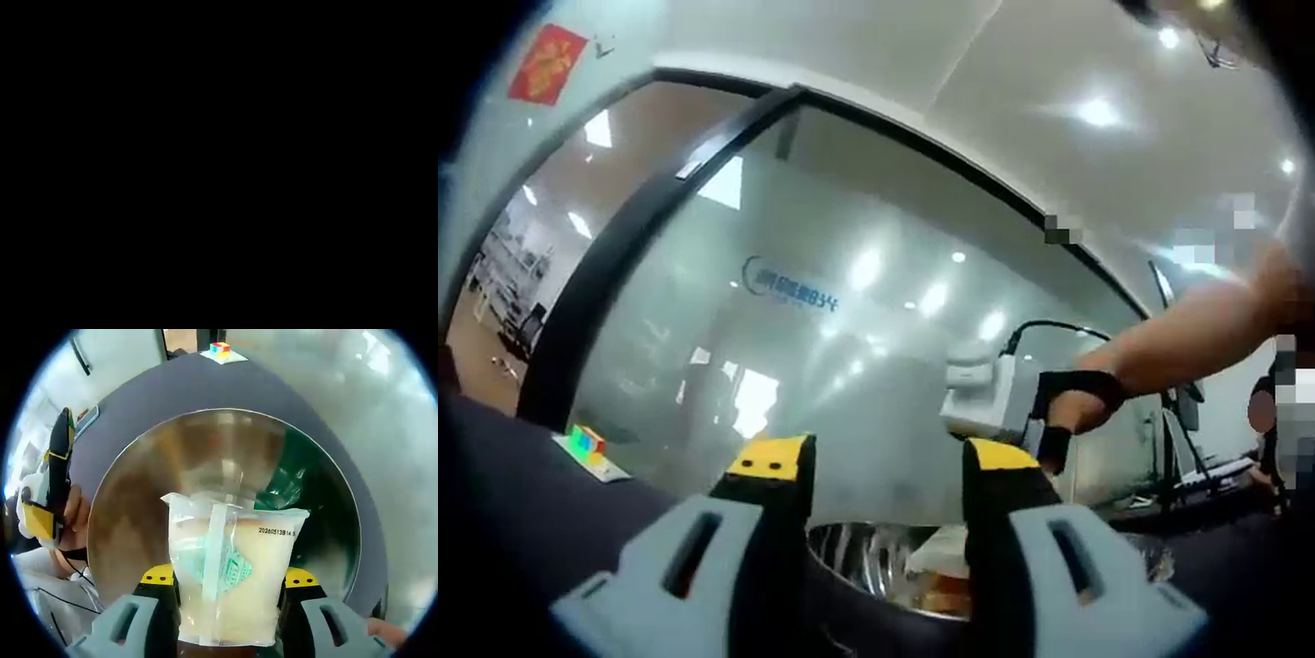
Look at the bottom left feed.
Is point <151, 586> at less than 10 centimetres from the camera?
yes
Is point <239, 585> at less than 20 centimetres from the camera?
yes
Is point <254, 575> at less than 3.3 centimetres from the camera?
no
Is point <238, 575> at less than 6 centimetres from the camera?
no
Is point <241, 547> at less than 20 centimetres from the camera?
yes
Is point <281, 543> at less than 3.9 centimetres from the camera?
no
